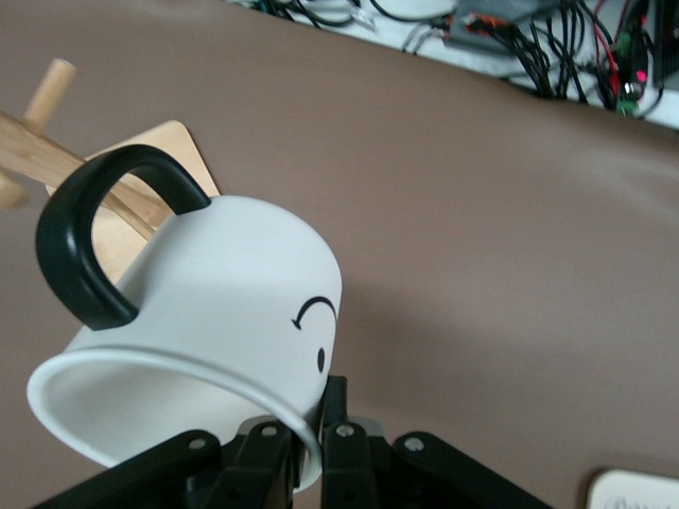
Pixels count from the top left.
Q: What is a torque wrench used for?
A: A torque wrench is used to tighten a nut or bolt to a specific torque.
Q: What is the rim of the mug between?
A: The gripper's black fingers
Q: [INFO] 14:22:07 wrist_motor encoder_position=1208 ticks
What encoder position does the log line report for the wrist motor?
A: The log line reports an encoder position of 1208 ticks.
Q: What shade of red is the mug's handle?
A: It isn't red; it's black.
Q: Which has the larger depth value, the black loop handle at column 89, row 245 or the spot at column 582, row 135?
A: spot at column 582, row 135
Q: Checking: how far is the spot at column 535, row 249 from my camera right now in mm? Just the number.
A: 512
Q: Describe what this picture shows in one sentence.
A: A black gripper holds a tilted white mug with a simple face drawn on it above a brown surface, with a wooden stand behind it and cables and electronics at the top.
